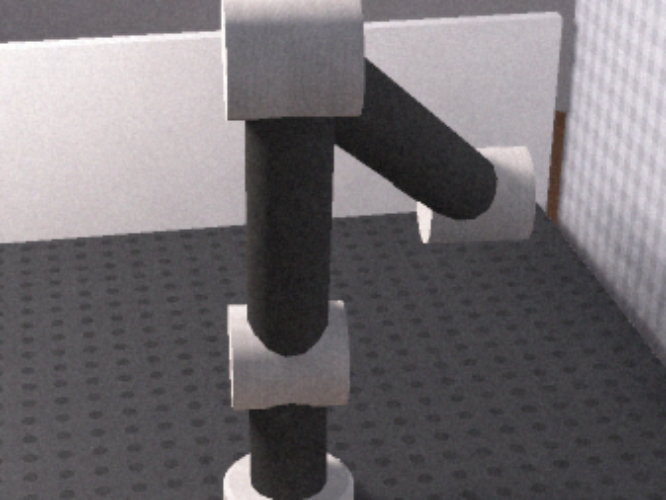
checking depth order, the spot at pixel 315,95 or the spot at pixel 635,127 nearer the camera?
spot at pixel 315,95
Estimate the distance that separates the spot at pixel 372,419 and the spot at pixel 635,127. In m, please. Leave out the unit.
0.4
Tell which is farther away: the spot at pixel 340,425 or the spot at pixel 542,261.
spot at pixel 542,261
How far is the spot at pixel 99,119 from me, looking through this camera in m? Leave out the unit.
1.5
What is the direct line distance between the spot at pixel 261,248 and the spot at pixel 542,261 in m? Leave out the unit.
0.6
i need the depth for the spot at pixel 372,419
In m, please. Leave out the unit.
1.2
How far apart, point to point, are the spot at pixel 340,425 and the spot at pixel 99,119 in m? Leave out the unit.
0.5
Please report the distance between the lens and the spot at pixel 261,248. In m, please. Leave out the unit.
1.0
